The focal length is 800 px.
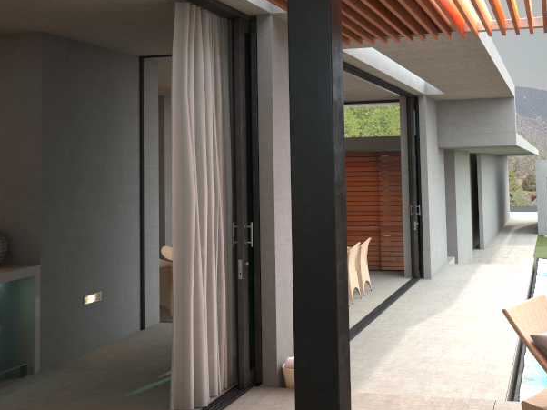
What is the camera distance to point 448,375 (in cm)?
790

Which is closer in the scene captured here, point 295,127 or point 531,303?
point 295,127

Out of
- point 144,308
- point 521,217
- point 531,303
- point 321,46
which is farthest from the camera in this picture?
point 521,217

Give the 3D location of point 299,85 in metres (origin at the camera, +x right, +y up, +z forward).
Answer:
(0.07, 0.33, 2.17)

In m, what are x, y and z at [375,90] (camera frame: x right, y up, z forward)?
(1.70, 1.90, 13.19)

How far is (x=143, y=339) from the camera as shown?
8.43 m

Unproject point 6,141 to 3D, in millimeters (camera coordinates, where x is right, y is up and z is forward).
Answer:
(-2371, 574, 7278)

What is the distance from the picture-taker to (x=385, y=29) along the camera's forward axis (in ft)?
20.3

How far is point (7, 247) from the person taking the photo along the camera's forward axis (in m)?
7.32

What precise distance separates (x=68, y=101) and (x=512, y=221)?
32.2 meters

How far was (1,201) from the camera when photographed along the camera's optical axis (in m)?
7.32

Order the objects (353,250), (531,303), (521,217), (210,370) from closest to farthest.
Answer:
(531,303) → (210,370) → (353,250) → (521,217)

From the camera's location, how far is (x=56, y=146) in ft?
24.2

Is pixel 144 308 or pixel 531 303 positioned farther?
pixel 144 308

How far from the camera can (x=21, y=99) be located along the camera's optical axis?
721 centimetres

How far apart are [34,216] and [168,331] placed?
2.23 metres

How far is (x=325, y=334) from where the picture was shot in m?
2.18

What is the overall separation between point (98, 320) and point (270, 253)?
95.9 inches

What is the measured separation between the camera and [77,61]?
766 cm

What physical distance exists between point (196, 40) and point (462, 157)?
1479 cm

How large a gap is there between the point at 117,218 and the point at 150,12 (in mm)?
2751

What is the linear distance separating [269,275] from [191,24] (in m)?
2.08

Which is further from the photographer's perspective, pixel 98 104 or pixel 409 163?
pixel 409 163
